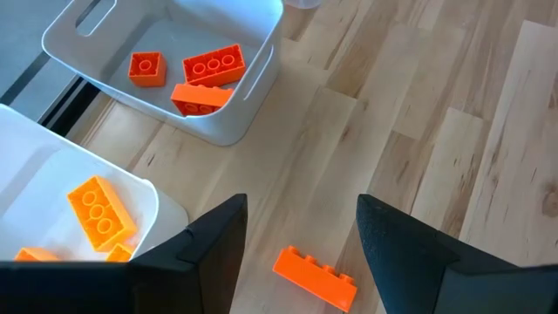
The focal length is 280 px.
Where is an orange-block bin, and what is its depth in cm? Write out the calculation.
Position in the image: (214, 69)
Endpoints: (186, 77), (243, 60)
Apparent size = √((243 - 186)² + (77 - 60)²) = 59 px
Physical size ≈ 6.5 cm
Depth = focal length × physical size / apparent size = 280 × 6.5 / 59 = 30.8 cm
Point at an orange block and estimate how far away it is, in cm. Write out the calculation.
Position in the image: (299, 269)
Endpoints: (279, 256), (353, 297)
Apparent size = √((353 - 279)² + (297 - 256)²) = 85 px
Physical size ≈ 6.3 cm
Depth = focal length × physical size / apparent size = 280 × 6.3 / 85 = 20.8 cm
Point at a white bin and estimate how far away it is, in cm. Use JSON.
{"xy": [183, 29], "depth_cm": 34.3}
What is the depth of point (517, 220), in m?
0.248
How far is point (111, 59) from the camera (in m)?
0.321
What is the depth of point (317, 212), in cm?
26.4
